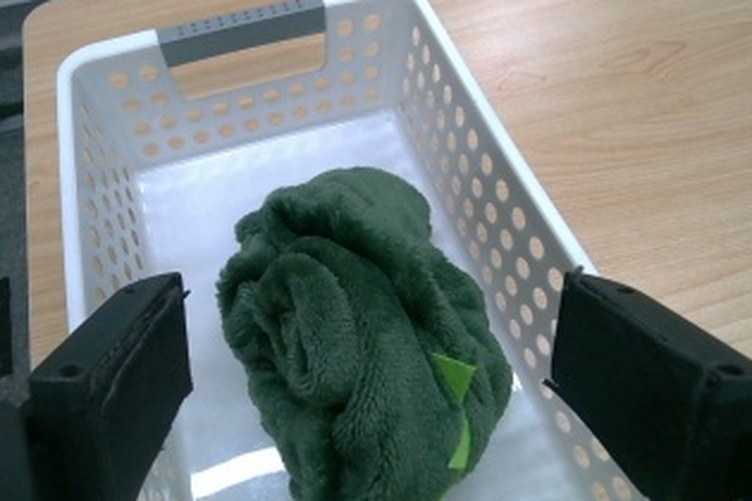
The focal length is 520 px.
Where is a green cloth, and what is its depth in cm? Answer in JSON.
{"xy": [361, 339], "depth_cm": 14.2}
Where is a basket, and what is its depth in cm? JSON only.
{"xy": [175, 161], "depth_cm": 29.1}
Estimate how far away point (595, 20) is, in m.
0.342
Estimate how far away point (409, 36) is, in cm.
25.7
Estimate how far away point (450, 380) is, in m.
0.158
